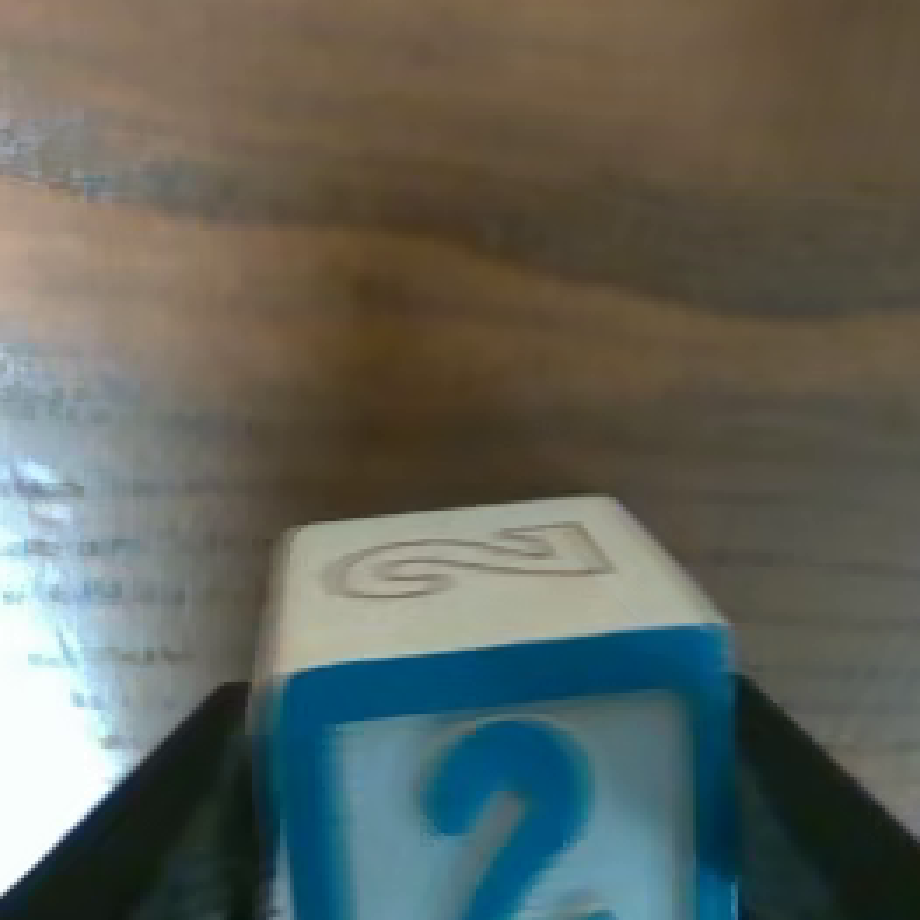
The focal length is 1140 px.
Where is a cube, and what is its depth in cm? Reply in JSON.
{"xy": [494, 659], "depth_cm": 7.4}
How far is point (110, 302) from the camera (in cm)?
9.5
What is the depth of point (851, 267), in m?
0.102
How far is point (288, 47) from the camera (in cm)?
9.4
